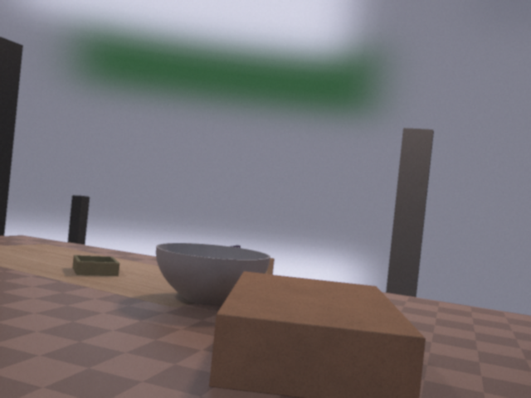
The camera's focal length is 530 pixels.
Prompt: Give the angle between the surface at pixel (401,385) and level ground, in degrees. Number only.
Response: 90

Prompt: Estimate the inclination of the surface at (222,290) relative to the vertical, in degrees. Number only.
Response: 41

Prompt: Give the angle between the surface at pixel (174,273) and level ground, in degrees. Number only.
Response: 64

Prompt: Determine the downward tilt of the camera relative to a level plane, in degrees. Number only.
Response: 1

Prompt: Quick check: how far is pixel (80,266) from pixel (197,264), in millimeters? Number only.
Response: 281

